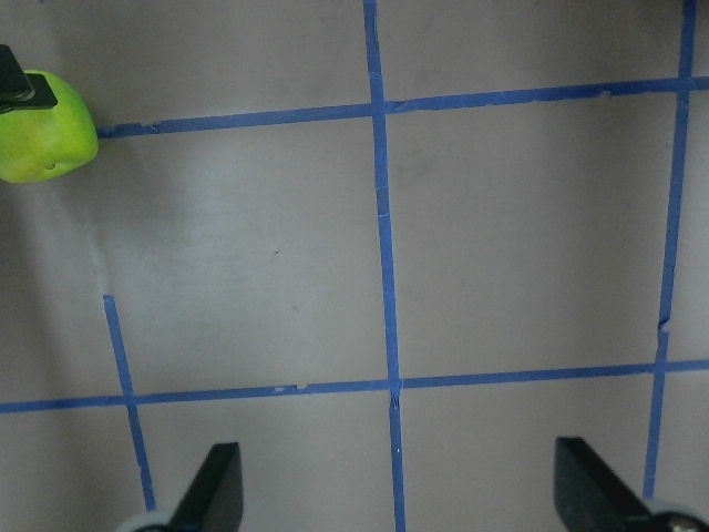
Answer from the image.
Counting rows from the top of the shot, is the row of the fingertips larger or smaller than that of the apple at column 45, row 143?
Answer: Larger.
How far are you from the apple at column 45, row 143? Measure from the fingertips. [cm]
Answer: Approximately 32.7 centimetres.
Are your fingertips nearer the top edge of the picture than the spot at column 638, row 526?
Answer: Yes.
